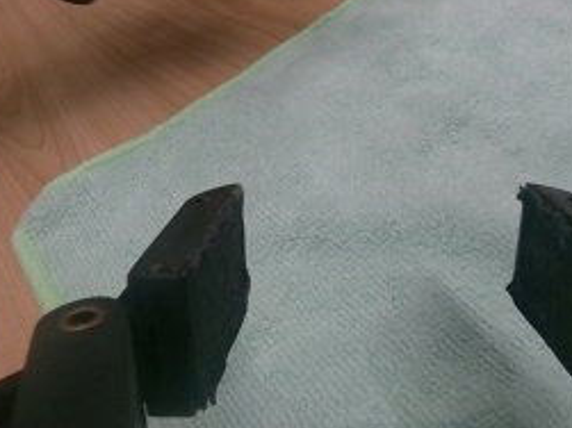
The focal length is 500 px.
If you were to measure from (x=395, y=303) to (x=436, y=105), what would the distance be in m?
0.08

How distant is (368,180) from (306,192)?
2.2 centimetres

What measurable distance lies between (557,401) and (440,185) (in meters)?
0.07

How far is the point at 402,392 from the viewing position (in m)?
0.13

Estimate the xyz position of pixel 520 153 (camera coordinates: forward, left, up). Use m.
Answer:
(0.160, -0.080, 0.020)

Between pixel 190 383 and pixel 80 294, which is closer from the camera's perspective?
pixel 190 383

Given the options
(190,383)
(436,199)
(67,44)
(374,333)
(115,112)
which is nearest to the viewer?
(190,383)

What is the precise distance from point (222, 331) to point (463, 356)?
7.4 cm

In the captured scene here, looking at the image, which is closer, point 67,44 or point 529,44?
point 529,44

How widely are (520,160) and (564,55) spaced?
0.06 metres

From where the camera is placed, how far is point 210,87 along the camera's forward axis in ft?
0.77

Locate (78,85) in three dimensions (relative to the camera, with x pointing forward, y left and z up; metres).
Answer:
(0.271, 0.108, 0.068)

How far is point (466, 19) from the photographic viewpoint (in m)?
0.21

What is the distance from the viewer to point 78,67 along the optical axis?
11.11 inches

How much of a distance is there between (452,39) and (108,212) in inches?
6.30

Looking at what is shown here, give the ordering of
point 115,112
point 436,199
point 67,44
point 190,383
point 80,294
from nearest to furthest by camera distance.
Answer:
point 190,383 → point 436,199 → point 80,294 → point 115,112 → point 67,44

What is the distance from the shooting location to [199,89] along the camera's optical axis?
0.24 metres

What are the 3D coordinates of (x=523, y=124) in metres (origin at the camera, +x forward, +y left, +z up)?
(0.167, -0.084, 0.032)

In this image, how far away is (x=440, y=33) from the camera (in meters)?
0.21

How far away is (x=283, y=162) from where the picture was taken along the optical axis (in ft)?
0.63

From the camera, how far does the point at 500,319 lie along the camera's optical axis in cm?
13.1

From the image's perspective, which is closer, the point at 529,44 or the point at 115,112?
the point at 529,44

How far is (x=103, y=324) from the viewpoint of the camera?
2.62 inches
